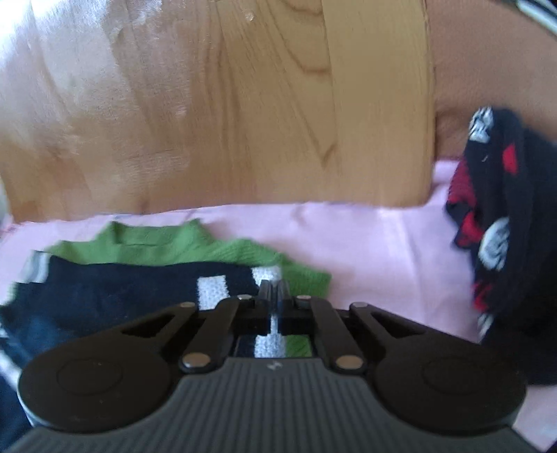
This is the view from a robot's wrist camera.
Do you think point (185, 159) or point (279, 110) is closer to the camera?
point (279, 110)
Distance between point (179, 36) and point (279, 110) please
roughly 10.7 cm
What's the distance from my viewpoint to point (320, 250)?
roughly 22.8 cm
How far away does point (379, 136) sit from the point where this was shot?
roughly 18.9 cm
